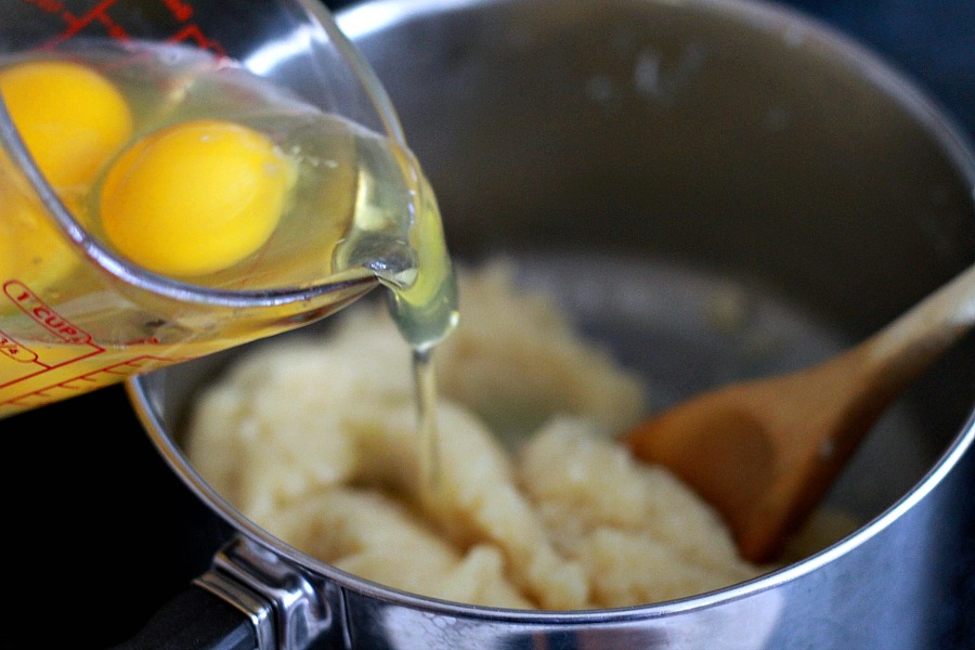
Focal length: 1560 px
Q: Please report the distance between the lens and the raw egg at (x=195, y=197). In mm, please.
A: 306
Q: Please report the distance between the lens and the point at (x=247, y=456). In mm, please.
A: 392
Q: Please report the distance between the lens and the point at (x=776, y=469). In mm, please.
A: 385
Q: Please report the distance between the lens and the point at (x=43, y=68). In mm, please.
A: 312
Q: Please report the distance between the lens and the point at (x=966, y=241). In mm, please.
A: 383
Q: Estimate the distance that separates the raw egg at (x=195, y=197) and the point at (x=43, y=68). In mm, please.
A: 41
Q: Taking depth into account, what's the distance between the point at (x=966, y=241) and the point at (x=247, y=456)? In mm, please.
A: 186
